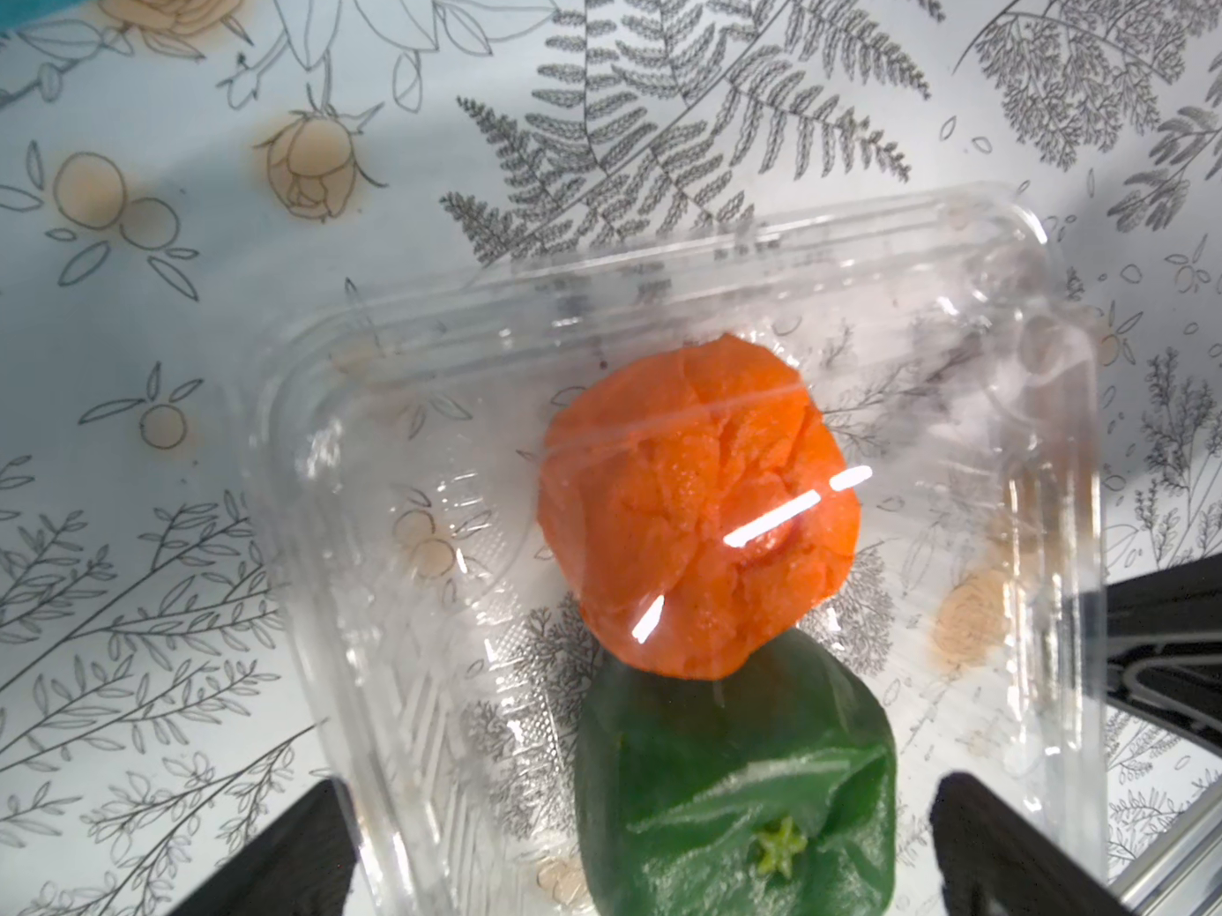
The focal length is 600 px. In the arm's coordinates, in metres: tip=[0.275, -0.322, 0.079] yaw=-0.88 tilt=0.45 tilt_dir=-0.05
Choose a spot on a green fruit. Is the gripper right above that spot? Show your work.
Green fruit: pixel (736, 778)
Going straight down, the gripper lands at: (564, 644)
Error right in the image ~ 0.024 m
Error up in the image ~ -0.009 m
Image right, in the arm's axes = (cos(yaw), sin(yaw)) = (cos(-0.88), sin(-0.88)) = (0.637, -0.771)
Image up, in the arm's axes = (-sin(yaw), cos(yaw)) = (0.771, 0.637)
Move = error right * image right + error up * image up = 0.024 * (0.637, -0.771) + (-0.009) * (0.771, 0.637) = (0.008, -0.024) m
Target = tip + move = (0.275, -0.322) + (0.008, -0.024) = (0.283, -0.346) m
Length of the move = sqrt(0.008**2 + (-0.024)**2) = 0.025 m
Lined up (within 0.02 m)? 0.025 >= 0.02, so no
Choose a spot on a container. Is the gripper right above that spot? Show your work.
Container: pixel (401, 404)
Going straight down, the gripper lands at: (564, 644)
Error right in the image ~ -0.035 m
Error up in the image ~ 0.058 m
Image right, in the arm's axes = (cos(yaw), sin(yaw)) = (cos(-0.88), sin(-0.88)) = (0.637, -0.771)
Image up, in the arm's axes = (-sin(yaw), cos(yaw)) = (0.771, 0.637)
Move = error right * image right + error up * image up = -0.035 * (0.637, -0.771) + 0.058 * (0.771, 0.637) = (0.022, 0.064) m
Target = tip + move = (0.275, -0.322) + (0.022, 0.064) = (0.297, -0.258) m
Length of the move = sqrt(0.022**2 + 0.064**2) = 0.068 m
Lined up (within 0.02 m)? 0.068 >= 0.02, so no
